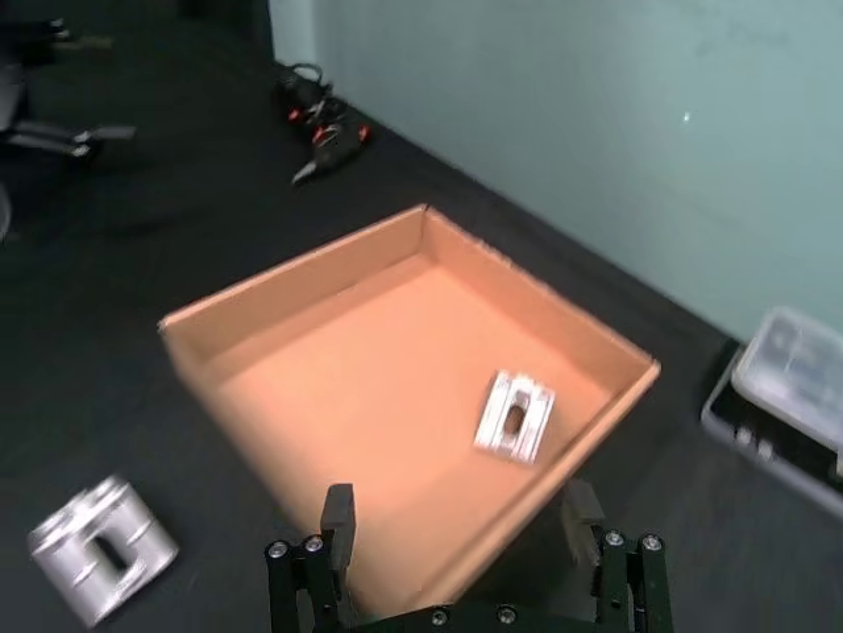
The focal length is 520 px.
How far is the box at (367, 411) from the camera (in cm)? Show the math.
Physical span ~ 20.6 cm
Endpoints: (272, 489), (532, 279)
Apparent span = sqrt((532 - 272)**2 + (489 - 279)**2) = 334 px
Depth = focal length * physical span / apparent span = 520 * 20.6 / 334 = 32.1 cm
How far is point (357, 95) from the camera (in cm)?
102.0
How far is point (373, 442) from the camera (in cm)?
28.6
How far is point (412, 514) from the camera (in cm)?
25.9
